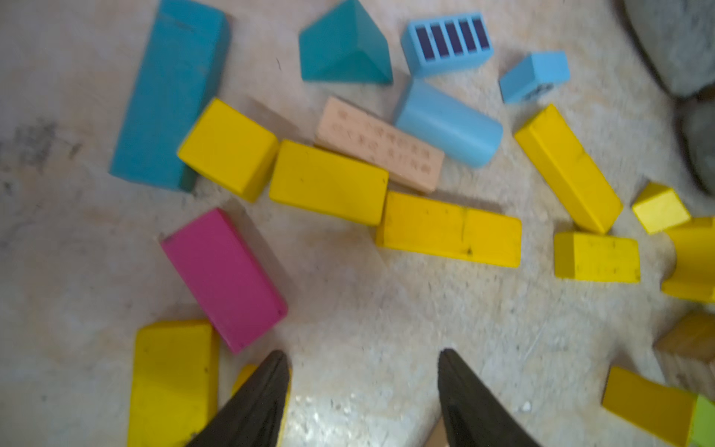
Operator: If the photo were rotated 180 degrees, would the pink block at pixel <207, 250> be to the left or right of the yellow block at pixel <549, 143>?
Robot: right
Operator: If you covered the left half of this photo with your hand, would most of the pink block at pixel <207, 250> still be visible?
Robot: no
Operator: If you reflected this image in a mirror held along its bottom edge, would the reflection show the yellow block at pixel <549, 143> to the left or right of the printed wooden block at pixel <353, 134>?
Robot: right
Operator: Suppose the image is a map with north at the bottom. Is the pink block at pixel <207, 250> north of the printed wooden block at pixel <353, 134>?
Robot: yes
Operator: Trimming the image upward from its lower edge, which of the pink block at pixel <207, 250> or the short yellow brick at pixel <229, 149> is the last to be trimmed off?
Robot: the short yellow brick
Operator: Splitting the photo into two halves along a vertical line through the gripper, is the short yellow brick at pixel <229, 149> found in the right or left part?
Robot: left
